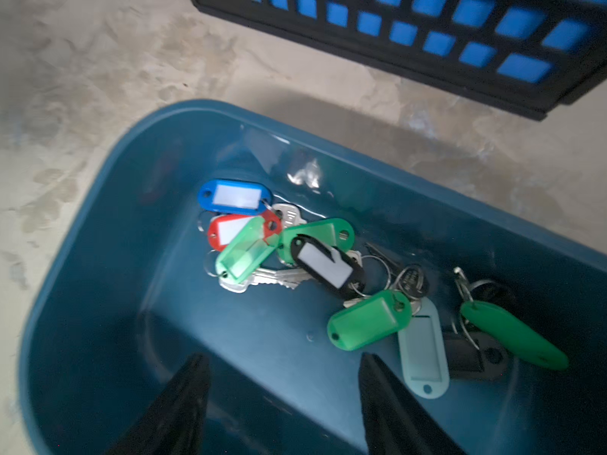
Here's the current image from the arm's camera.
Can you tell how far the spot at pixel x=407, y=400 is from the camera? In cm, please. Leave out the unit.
7.4
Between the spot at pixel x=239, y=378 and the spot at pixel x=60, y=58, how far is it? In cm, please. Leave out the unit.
29.9
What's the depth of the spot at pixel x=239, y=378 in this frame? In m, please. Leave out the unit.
0.161
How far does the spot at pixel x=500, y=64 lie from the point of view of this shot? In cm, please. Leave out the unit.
14.8
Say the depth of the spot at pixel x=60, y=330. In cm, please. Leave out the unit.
11.4
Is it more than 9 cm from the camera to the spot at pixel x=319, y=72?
yes
